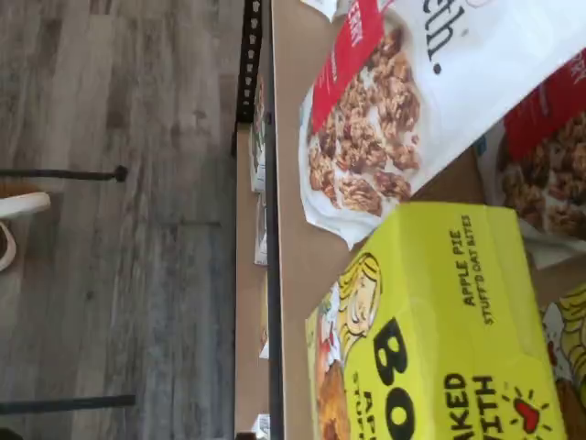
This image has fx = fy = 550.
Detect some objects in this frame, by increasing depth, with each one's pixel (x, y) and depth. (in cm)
- yellow snack box: [433, 330]; 18.3 cm
- white granola bag: [405, 87]; 26.1 cm
- white granola bag: [532, 162]; 34.6 cm

